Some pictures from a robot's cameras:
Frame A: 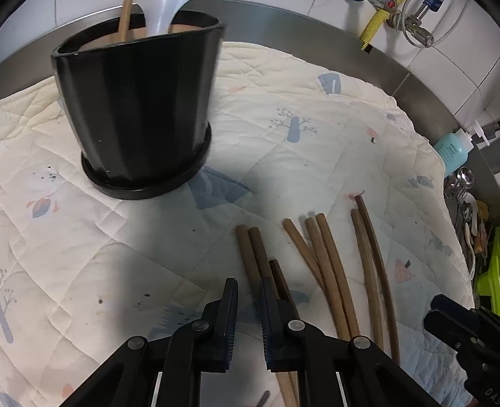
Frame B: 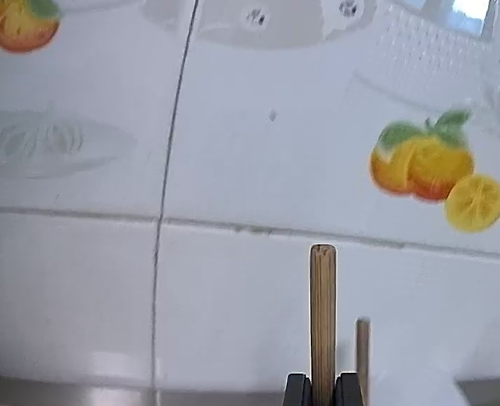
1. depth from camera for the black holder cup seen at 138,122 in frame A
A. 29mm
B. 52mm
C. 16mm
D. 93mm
D
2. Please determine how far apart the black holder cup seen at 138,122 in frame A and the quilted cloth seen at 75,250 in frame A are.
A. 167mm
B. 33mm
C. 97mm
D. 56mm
C
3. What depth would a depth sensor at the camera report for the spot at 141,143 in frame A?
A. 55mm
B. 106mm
B
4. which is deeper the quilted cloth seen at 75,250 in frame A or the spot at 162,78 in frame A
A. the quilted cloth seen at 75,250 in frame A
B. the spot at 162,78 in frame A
A
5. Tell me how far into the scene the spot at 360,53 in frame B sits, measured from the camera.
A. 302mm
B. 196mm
B
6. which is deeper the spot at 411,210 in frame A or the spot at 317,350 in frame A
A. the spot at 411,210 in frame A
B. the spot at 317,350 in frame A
A
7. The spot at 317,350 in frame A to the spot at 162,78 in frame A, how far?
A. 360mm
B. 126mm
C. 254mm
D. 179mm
B
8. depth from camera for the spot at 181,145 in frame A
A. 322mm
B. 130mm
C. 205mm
B
